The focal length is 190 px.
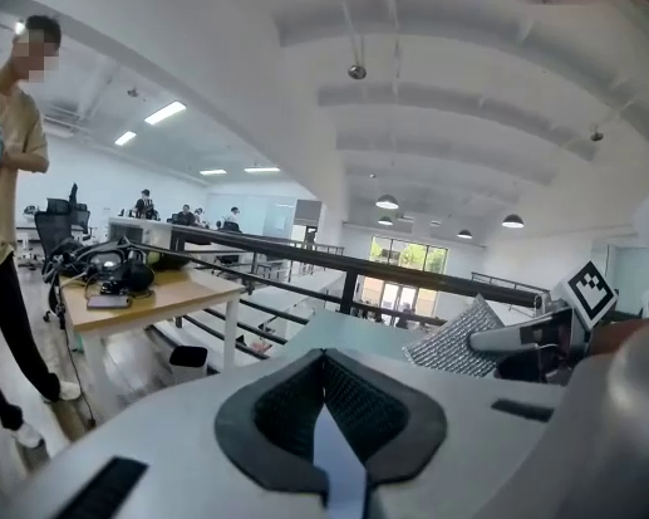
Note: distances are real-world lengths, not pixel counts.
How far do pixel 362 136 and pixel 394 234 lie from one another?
11.821 ft

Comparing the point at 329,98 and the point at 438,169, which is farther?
the point at 438,169

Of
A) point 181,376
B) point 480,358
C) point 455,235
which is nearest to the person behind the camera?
point 480,358

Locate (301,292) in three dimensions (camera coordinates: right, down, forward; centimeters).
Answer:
(-13.1, 19.1, 108.7)

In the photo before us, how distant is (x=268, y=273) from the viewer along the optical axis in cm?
390.3

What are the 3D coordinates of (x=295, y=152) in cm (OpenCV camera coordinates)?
(-52.0, -194.4, 314.1)

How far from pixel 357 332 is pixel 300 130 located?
3541mm

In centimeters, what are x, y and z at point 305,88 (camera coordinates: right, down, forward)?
(-32.5, -306.7, 268.8)

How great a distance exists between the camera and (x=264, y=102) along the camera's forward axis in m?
1.98

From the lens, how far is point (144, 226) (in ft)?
3.23

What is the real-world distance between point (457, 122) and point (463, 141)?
0.71m

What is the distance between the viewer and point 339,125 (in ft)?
13.10

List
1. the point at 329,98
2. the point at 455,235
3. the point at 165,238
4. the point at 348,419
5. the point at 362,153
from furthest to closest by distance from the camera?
1. the point at 455,235
2. the point at 362,153
3. the point at 329,98
4. the point at 165,238
5. the point at 348,419

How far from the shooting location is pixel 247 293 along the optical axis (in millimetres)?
2864

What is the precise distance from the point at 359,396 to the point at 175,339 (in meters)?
1.88

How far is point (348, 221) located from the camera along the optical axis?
6.93 m

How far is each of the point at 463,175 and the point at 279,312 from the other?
627.0 centimetres

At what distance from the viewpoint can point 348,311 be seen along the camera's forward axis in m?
1.00

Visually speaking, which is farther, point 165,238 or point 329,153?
point 329,153

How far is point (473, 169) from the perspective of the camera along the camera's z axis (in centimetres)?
414.8

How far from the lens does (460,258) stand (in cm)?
633.5

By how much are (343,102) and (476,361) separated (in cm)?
428.0

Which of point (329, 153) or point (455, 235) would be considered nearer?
point (329, 153)
